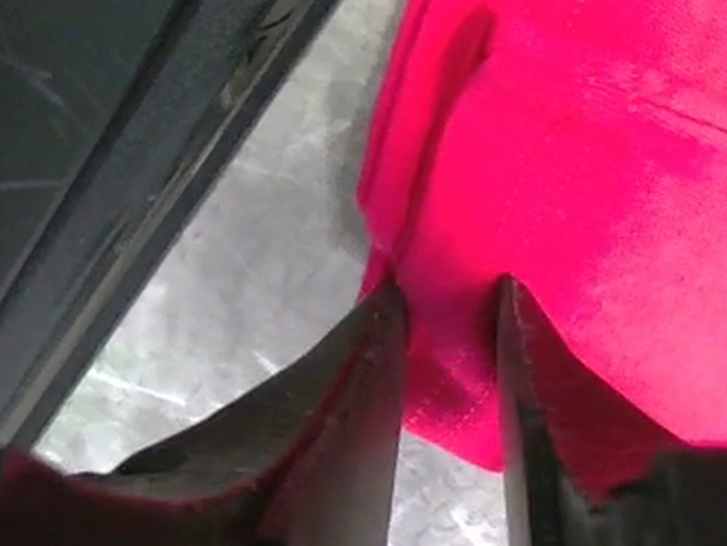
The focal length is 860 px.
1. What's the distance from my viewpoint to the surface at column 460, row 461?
Roughly 175 millimeters from the viewpoint.
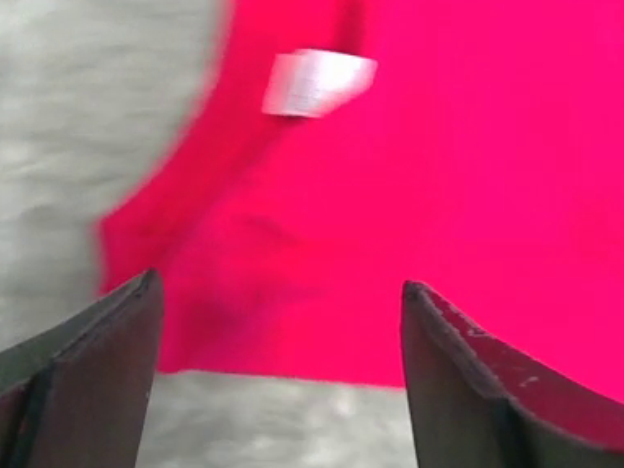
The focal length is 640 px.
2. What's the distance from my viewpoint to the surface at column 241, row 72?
Roughly 240 millimeters from the viewpoint.
